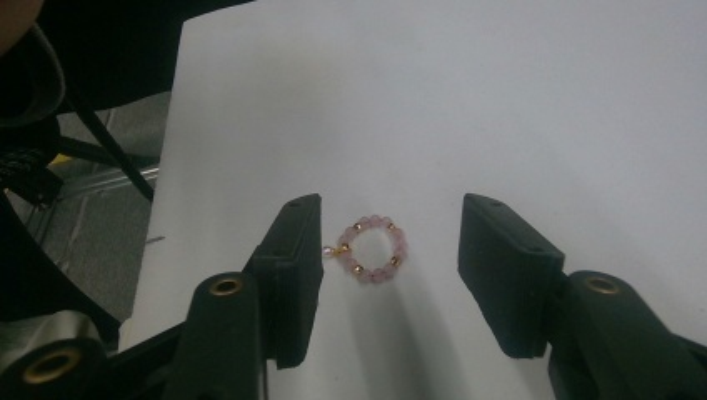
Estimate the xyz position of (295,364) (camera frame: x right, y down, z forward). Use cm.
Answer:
(-1.1, 3.3, 7.2)

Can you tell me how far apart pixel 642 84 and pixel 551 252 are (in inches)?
6.59

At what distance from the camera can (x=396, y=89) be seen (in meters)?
0.202

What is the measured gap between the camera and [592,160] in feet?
0.509

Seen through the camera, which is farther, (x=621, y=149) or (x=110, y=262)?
(x=110, y=262)

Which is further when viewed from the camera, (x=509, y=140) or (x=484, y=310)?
(x=509, y=140)

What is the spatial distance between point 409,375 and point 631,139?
14.2 cm

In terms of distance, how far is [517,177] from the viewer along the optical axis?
155mm

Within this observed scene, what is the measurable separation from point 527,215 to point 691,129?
3.51 inches

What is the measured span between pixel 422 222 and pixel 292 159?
0.072m

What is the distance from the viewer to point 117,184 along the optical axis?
3.859ft

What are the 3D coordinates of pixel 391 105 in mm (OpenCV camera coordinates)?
(20, -50, 194)

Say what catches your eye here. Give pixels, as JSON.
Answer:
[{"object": "bead ring", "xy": [372, 249]}]

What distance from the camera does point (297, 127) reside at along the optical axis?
0.631 feet

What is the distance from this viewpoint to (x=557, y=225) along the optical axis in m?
0.139

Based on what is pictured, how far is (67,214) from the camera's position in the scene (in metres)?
1.122

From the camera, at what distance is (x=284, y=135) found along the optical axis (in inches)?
7.49

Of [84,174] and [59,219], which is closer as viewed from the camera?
[59,219]
